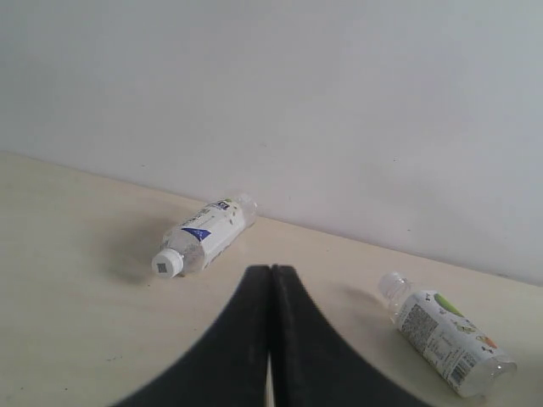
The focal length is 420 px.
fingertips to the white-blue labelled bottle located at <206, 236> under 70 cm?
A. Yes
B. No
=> A
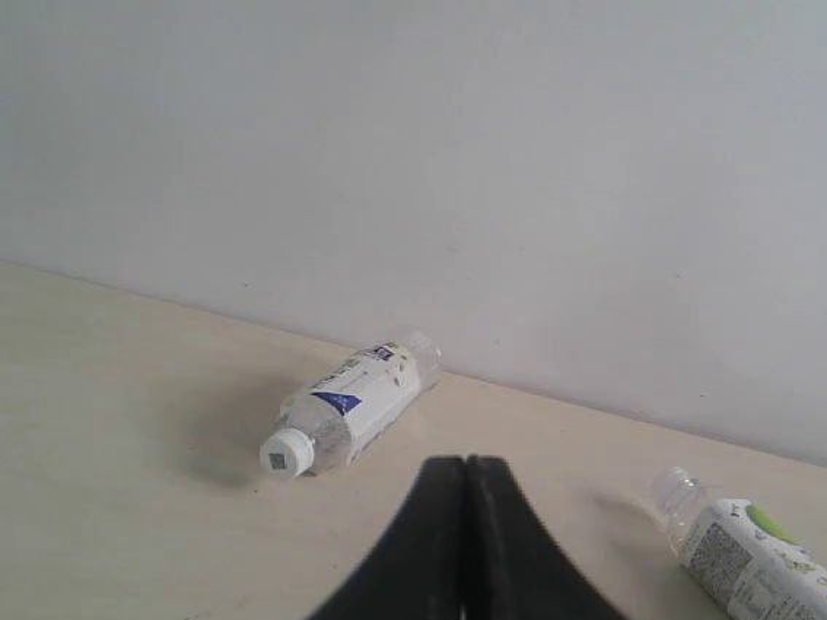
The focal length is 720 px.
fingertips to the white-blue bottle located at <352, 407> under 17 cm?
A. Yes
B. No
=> B
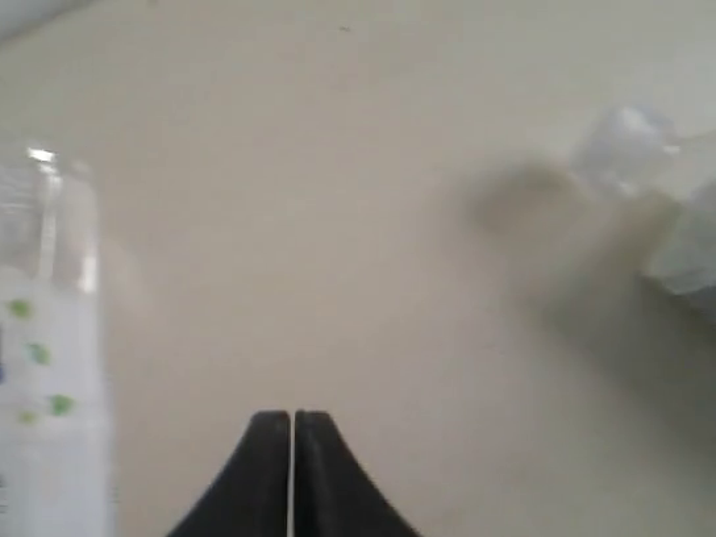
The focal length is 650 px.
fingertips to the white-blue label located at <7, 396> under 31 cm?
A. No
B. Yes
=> B
